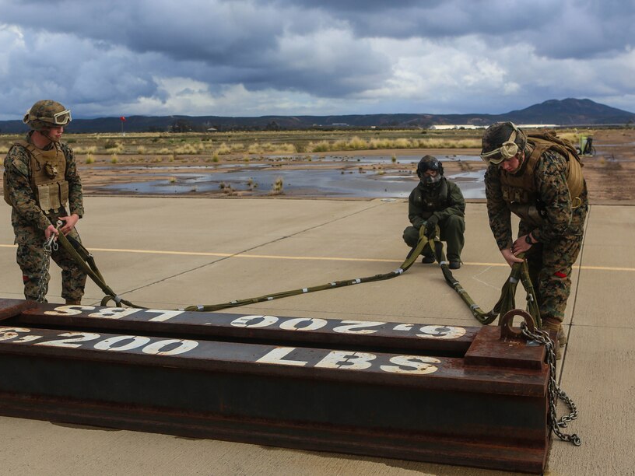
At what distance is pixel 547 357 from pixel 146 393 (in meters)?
2.16

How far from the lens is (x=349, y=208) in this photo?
14.1 meters

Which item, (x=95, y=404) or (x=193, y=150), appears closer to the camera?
(x=95, y=404)

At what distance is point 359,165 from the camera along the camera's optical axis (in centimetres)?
3050

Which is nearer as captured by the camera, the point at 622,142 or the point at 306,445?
the point at 306,445

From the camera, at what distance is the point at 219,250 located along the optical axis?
32.1 ft

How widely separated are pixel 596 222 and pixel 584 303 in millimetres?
5259

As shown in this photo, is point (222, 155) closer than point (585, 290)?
No

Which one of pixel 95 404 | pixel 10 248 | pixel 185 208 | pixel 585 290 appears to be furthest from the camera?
pixel 185 208

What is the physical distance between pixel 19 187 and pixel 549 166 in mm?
3868

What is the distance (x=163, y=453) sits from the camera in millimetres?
3888

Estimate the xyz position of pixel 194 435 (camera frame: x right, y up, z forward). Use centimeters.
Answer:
(-65, -105, 404)

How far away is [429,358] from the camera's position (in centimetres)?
390

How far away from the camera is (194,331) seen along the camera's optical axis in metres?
4.70

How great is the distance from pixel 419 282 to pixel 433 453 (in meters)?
4.08

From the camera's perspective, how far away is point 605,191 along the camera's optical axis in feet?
55.2

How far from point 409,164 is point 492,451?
27.3 meters

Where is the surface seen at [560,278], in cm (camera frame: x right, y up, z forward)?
(170, -29, 534)

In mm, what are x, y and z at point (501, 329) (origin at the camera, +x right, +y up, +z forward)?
(966, -480, 4001)

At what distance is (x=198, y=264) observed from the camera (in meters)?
8.80

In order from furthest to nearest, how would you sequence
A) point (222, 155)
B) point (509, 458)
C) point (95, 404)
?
point (222, 155) → point (95, 404) → point (509, 458)

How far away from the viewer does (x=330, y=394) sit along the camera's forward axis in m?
3.86

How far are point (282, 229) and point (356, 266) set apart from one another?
125 inches
